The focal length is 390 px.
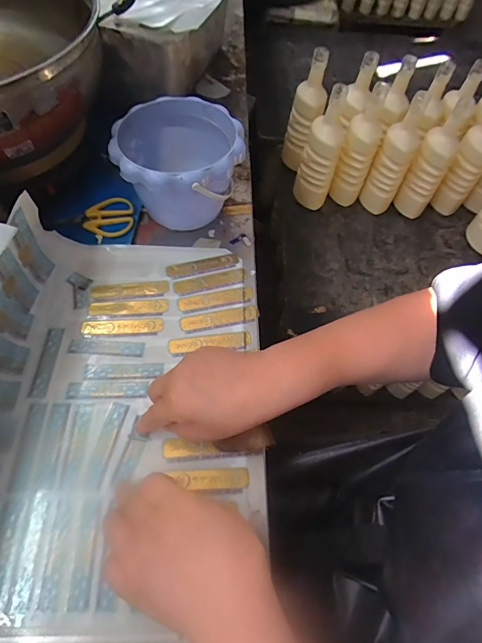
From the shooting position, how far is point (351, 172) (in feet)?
2.845

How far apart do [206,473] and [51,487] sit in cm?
14.7

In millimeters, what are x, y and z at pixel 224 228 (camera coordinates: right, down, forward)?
(-23, -128, 538)

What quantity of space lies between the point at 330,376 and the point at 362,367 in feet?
0.114

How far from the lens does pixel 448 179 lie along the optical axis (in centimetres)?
91.7

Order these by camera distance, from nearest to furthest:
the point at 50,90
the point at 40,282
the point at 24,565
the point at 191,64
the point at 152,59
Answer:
the point at 24,565
the point at 50,90
the point at 40,282
the point at 152,59
the point at 191,64

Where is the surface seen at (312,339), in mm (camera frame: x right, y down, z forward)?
(66, 17, 360)

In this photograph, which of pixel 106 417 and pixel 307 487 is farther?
pixel 307 487

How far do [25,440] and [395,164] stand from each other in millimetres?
836

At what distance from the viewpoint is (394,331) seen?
367 mm

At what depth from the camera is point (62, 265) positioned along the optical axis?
1.584 ft

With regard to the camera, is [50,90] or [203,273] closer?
[50,90]

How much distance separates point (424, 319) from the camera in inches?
14.51

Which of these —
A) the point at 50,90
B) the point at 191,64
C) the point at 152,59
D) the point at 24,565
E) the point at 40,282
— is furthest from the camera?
the point at 191,64

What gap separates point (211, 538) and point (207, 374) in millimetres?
124

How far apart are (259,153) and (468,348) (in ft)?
3.309

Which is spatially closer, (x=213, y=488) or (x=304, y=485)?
(x=213, y=488)

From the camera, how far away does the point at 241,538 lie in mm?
279

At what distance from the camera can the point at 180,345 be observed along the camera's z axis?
447mm

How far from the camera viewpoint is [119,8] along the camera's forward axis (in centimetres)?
44.2

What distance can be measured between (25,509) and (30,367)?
0.145 m

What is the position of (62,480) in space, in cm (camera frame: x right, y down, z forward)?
(-17.1, 15.2, 37.3)

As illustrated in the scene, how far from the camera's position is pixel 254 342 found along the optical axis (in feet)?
1.495
